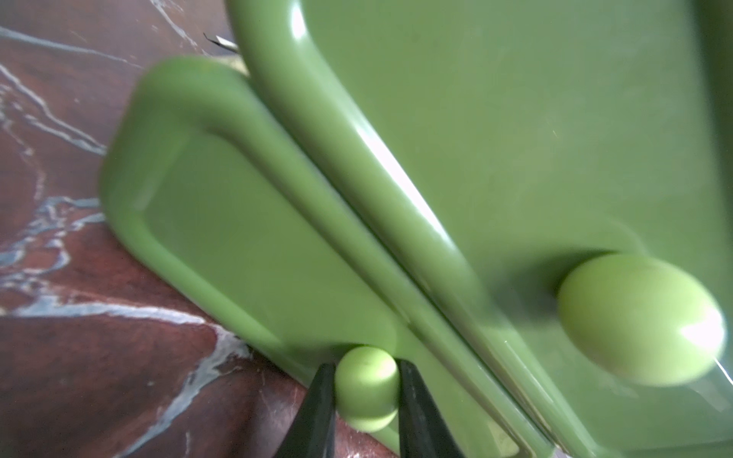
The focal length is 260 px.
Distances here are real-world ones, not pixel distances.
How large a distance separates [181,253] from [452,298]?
80 mm

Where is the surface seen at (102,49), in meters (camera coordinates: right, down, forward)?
(-0.118, -0.075, 0.115)

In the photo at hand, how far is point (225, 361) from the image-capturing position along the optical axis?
9.6 centimetres

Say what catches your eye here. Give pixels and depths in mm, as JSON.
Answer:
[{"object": "small pale-green round plastic knob", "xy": [365, 389], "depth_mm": 80}, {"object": "blurred pale-green oval knob", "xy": [638, 318], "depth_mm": 46}]

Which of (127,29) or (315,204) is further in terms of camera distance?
(127,29)

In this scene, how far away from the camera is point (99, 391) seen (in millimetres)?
69

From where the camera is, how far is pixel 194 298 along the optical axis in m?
0.088

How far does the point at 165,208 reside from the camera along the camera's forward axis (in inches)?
2.77

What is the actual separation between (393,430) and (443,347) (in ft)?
0.205

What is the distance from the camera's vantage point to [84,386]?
0.068 meters

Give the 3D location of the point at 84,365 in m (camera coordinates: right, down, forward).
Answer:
(-0.076, 0.035, 0.069)

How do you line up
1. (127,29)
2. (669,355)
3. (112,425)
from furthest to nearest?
(127,29) > (112,425) > (669,355)

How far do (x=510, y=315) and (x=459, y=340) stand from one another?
0.017 m

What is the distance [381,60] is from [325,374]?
84 mm

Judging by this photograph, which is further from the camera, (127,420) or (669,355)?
(127,420)

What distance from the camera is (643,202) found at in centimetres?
5.1

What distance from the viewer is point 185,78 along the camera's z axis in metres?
0.052

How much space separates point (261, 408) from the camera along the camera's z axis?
98mm
